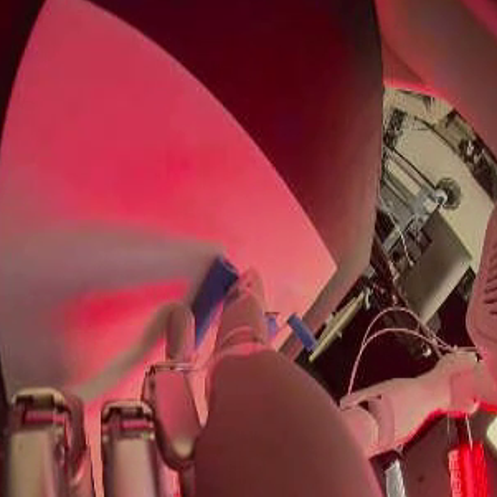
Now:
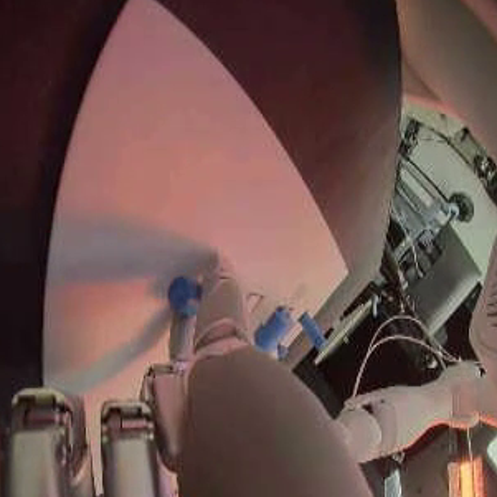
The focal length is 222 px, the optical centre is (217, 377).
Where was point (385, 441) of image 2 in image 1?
[383, 436]
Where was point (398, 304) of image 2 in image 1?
[390, 296]
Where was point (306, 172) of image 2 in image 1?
[286, 172]
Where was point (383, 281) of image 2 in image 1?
[374, 273]
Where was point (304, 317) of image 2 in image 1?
[293, 319]
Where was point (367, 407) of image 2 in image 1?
[363, 403]
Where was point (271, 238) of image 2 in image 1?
[255, 240]
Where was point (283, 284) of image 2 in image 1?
[270, 285]
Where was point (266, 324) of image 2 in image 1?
hidden
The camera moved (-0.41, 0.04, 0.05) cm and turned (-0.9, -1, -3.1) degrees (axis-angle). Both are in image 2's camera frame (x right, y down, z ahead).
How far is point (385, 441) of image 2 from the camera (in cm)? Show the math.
In image 1: (383, 436)
Lens distortion: too large to triangulate
Depth ≈ 36.6 cm
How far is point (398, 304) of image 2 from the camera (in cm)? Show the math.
In image 1: (390, 296)
Lens distortion: too large to triangulate
Depth ≈ 60.4 cm
